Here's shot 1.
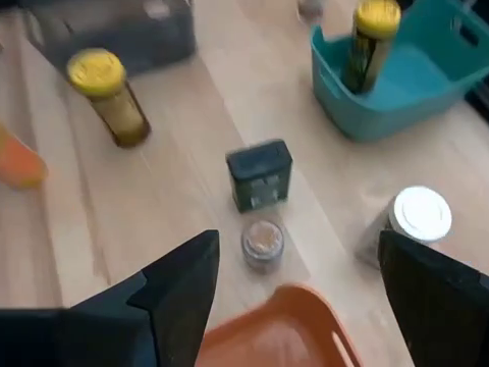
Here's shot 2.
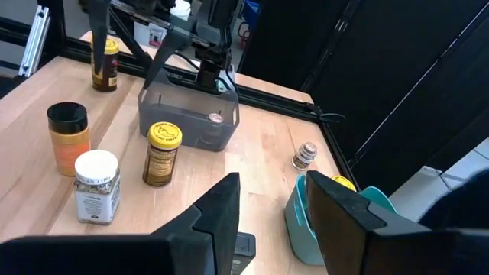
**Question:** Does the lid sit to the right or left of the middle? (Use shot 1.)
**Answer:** left

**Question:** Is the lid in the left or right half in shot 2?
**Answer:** left

